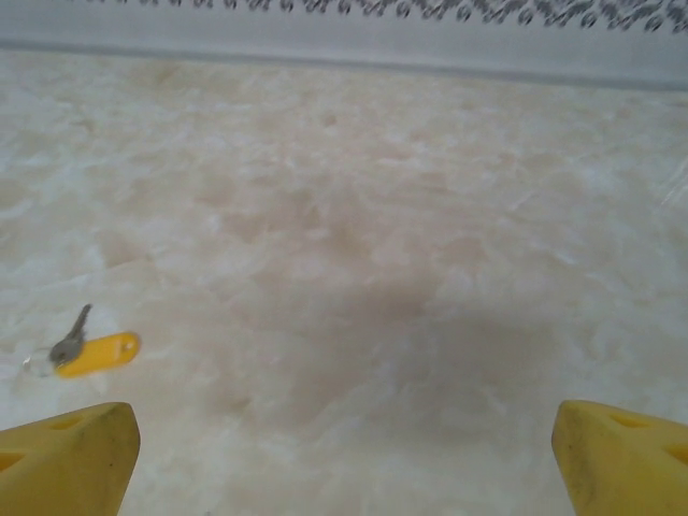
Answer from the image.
<question>As seen in the picture, which way should the gripper move horizontally to close the gap between itself and the yellow tag?</question>
<answer>left</answer>
<question>To bring the silver key into line with the stationary gripper, toward which side of the picture should it be moved?</question>
<answer>right</answer>
<question>Looking at this image, if the gripper moves 95 millimeters forward, will the fingertips travel beyond the silver key?</question>
<answer>No</answer>
